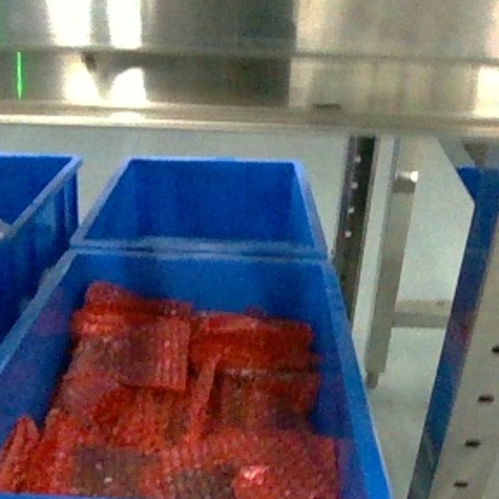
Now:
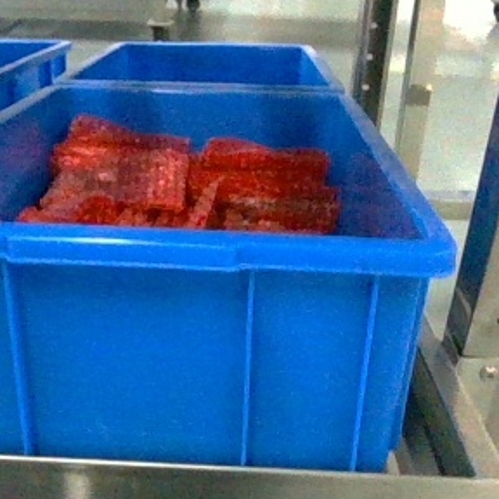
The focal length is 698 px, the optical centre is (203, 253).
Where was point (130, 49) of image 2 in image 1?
[137, 167]
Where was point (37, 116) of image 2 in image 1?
[61, 289]
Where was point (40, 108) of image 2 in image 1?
[63, 280]
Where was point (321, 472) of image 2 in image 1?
out of view
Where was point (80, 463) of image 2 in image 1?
out of view
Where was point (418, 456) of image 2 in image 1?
out of view
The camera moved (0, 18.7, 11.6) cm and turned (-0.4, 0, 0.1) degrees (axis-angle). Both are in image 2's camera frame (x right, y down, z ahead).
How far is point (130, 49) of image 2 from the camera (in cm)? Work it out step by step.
In image 1: (137, 167)
Lens distortion: small
With the camera's turn undone = (137, 167) rotated by (0.4, 0, -0.1) degrees = (137, 162)
Parallax in y = 162 - 49 = 113 px
Pixels from centre = 162 - 253 = -91 px
Depth = (focal length × move down - pixels from centre × move ahead) / parallax = (698 × 18.7 - (-91) × 11.6) / 113 = (13052.6 - (-1055.6)) / 113 = 14108.2 / 113 = 124.9 cm
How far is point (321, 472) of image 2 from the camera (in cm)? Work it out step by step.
In image 1: out of view, so can't triangulate
Estimated depth ≈ 42.8 cm
